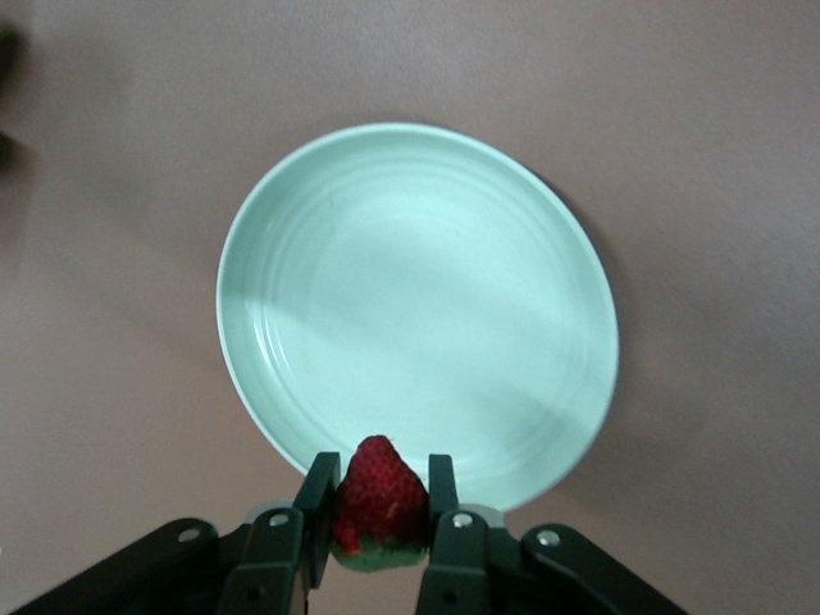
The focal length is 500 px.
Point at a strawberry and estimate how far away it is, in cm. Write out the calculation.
Pixel: (379, 506)
Edge pixels: (379, 436), (379, 568)
Size in pixels = 568 - 436 = 132 px
Real size ≈ 3.7 cm
Distance from the camera = focal length · real size / size in pixels = 500 · 3.7 / 132 = 14.0 cm
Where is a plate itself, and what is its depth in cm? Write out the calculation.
Pixel: (414, 295)
Edge pixels: (219, 272), (616, 345)
Size in pixels = √((616 - 219)² + (345 - 272)²) = 404 px
Real size ≈ 19.3 cm
Distance from the camera = focal length · real size / size in pixels = 500 · 19.3 / 404 = 23.9 cm
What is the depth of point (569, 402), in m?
0.233
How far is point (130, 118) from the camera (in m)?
0.274
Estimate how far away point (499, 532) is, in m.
0.122
